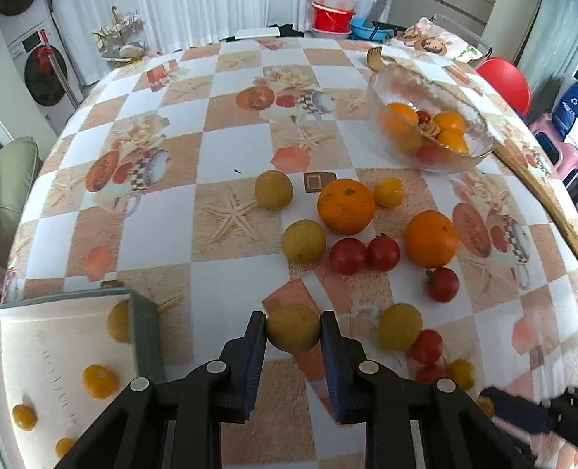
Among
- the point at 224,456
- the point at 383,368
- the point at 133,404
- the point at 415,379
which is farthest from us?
the point at 415,379

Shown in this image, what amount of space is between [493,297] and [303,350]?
15.9cm

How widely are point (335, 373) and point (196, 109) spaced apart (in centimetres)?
27.1

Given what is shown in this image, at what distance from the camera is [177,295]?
149 mm

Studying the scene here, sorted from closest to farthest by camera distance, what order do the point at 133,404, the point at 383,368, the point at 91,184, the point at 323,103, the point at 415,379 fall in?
the point at 133,404
the point at 383,368
the point at 415,379
the point at 91,184
the point at 323,103

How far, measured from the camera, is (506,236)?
17.4cm

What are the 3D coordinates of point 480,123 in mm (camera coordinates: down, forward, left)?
(-115, 183, -188)

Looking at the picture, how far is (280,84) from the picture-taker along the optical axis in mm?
261

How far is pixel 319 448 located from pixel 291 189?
16.4 cm

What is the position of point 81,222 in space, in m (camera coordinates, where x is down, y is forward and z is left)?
(-0.015, 0.174, 0.187)

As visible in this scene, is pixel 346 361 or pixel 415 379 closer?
pixel 346 361

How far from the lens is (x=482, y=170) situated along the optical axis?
0.21 metres

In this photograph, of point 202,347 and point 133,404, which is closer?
point 133,404

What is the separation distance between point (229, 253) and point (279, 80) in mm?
225

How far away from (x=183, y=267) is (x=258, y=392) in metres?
0.09

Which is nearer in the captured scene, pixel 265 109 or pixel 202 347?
pixel 202 347

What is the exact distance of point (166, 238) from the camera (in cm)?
16.7

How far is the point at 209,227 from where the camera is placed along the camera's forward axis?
17.2 cm

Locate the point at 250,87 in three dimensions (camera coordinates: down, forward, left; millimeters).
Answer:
(-170, 258, 44)

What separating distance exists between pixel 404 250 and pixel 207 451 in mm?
165

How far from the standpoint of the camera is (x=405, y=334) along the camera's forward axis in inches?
4.80

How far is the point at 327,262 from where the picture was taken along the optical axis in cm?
16.1

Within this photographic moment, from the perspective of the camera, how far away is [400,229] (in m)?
0.17
